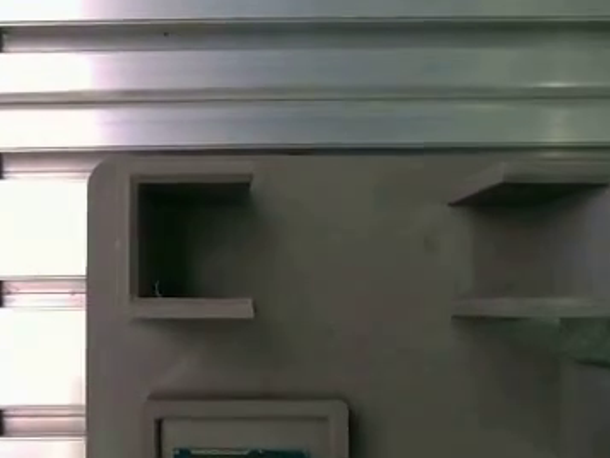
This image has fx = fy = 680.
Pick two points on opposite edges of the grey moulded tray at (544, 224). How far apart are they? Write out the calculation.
Physical size ≈ 3.9 cm
Opposite edges: (544, 159), (544, 317)
Apparent size = 317 - 159 = 158 px
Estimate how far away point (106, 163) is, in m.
0.205
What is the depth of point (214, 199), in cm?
19.4
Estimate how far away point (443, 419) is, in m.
0.201
